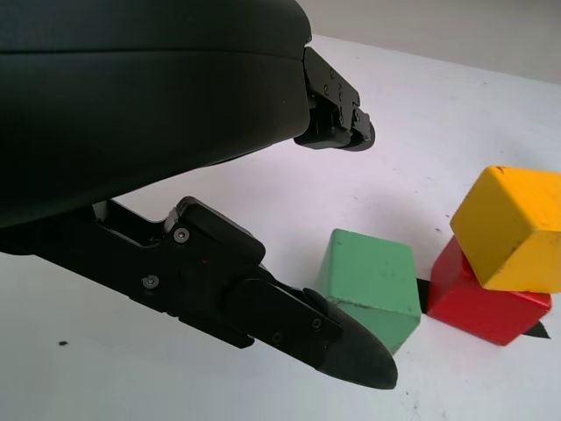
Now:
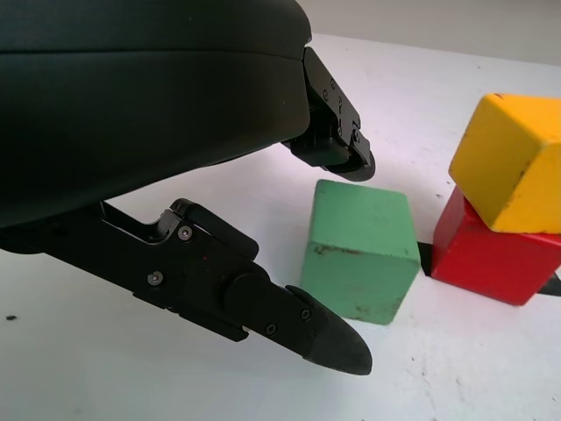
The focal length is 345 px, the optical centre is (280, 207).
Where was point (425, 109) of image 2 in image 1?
[430, 134]
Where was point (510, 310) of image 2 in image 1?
[495, 348]
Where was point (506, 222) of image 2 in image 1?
[496, 283]
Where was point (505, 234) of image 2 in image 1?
[495, 291]
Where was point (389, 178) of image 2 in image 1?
[393, 208]
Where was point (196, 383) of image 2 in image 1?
[220, 412]
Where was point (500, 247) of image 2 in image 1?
[491, 300]
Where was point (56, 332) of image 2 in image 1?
[96, 360]
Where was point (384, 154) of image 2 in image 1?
[388, 184]
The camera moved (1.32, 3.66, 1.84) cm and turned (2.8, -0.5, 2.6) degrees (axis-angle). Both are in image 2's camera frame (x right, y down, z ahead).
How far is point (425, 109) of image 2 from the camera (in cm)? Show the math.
Same point in image 1: (430, 134)
Lens distortion: small
With the camera's turn undone = (430, 134) rotated by (-2.8, 0.5, -2.6) degrees = (429, 144)
Shift in y = 144 - 109 = 35 px
Pixels from centre = 144 - 207 = -63 px
Depth = (focal length * move down - pixels from centre * move ahead) / shift = (345 * 3.66 - (-63) * 1.84) / 35 = (1262.7 - (-115.92)) / 35 = 1378.62 / 35 = 39.4 cm
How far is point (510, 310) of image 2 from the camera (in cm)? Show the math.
Same point in image 1: (495, 348)
Lens distortion: small
With the camera's turn undone = (495, 348) rotated by (-2.8, 0.5, -2.6) degrees = (511, 359)
Shift in y = 359 - 310 = 49 px
Pixels from centre = 359 - 207 = 152 px
Depth = (focal length * move down - pixels from centre * move ahead) / shift = (345 * 3.66 - 152 * 1.84) / 49 = (1262.7 - 279.68) / 49 = 983.02 / 49 = 20.1 cm
